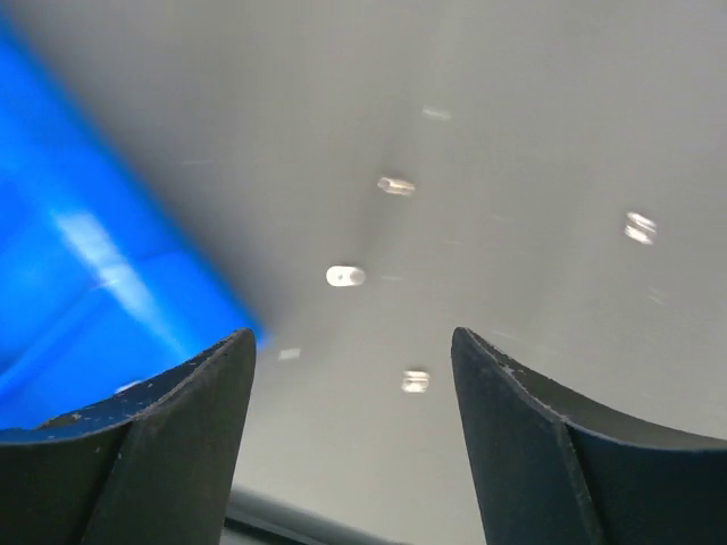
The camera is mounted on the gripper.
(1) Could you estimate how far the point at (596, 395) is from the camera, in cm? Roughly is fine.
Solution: Somewhere near 30 centimetres.
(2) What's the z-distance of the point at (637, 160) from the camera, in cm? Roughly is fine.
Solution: The depth is 27 centimetres.
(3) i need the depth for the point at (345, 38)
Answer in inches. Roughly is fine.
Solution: Its depth is about 11 inches.
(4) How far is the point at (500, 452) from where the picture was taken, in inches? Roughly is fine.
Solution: Roughly 4 inches from the viewpoint.
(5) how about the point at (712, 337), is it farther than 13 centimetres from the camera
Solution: yes
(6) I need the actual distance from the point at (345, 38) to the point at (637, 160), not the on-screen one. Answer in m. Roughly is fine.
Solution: 0.19 metres or so.
